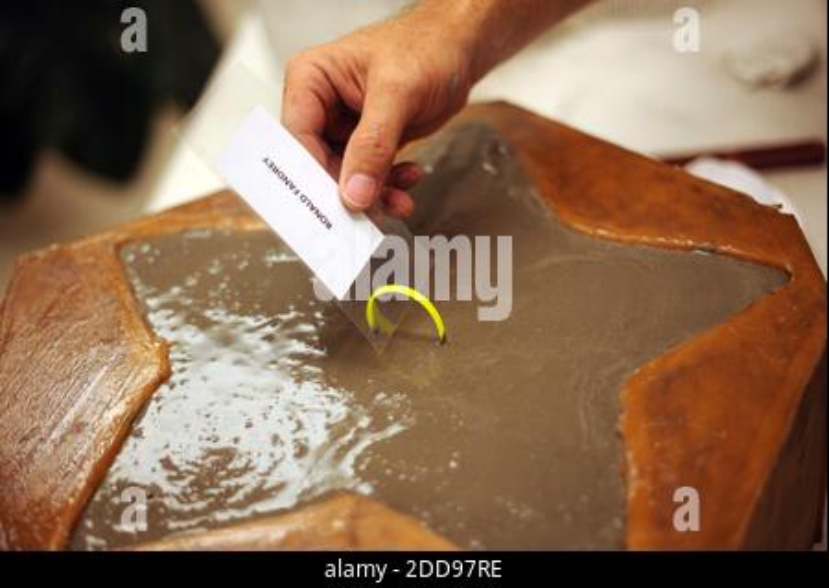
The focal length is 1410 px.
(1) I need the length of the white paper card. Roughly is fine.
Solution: 0.09 m.
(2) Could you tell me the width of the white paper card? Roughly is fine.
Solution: 0.04 m.
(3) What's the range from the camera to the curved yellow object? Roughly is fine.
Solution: 0.66 m.
